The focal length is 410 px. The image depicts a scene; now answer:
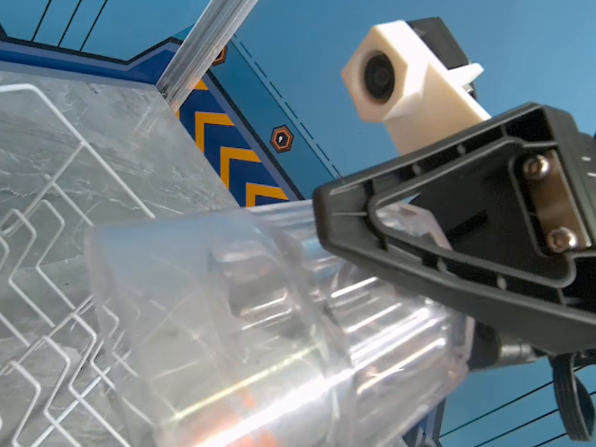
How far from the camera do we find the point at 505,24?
0.570 metres

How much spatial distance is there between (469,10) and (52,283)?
1.991ft

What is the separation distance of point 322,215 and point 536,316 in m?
0.059

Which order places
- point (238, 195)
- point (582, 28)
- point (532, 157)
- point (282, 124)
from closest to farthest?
1. point (532, 157)
2. point (582, 28)
3. point (282, 124)
4. point (238, 195)

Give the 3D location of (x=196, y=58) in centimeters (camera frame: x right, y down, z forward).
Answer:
(-18.3, -27.7, 75.0)

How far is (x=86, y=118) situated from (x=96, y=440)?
1.289ft

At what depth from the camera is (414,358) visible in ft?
0.344

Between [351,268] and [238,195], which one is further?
[238,195]

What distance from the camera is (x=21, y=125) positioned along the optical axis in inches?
18.53

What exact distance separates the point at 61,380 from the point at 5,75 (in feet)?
1.205

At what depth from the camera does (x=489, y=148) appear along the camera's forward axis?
118 millimetres

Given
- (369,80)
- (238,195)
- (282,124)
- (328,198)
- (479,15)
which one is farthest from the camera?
(238,195)

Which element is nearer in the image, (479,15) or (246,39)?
(479,15)

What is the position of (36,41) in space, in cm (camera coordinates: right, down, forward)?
(-34.9, -22.6, 55.3)

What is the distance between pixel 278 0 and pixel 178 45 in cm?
19.3

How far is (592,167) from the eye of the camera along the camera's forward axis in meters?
0.127

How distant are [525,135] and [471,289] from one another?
0.054 meters

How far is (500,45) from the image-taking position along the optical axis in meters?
0.576

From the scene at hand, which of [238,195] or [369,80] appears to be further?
[238,195]

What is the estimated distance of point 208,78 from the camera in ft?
2.552

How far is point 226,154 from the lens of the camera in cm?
78.8

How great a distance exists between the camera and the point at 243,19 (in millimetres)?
724

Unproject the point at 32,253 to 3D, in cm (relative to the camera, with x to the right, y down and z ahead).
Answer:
(-25.3, 2.7, 39.1)
